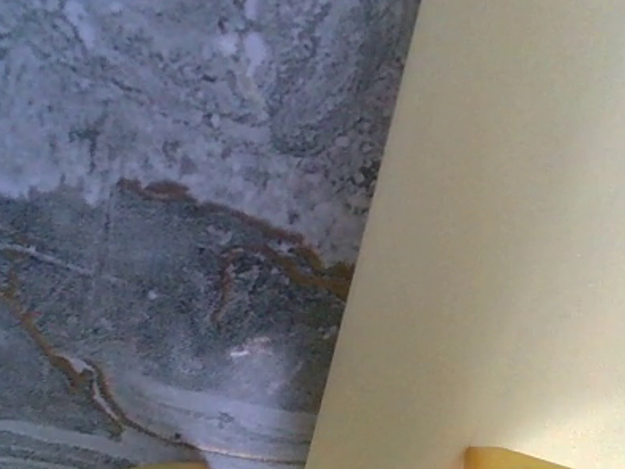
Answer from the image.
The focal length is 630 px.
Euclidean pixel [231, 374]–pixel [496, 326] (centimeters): 3.8
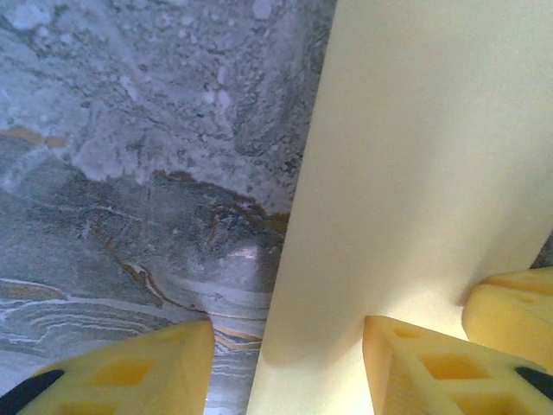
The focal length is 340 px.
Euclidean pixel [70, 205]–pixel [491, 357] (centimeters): 8.9
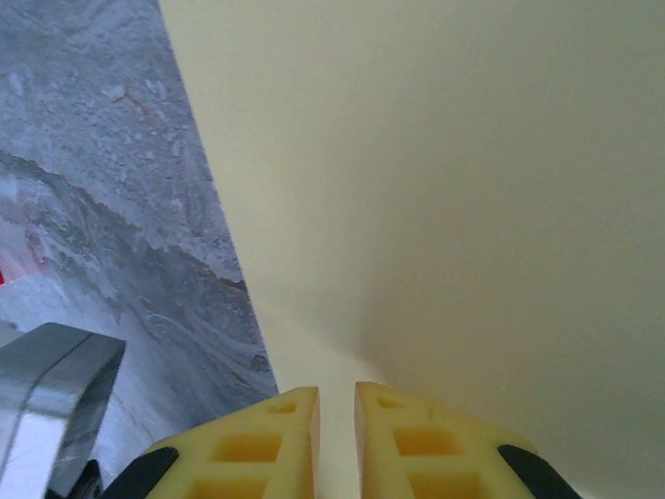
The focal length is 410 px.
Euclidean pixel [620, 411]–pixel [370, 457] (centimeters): 4.7
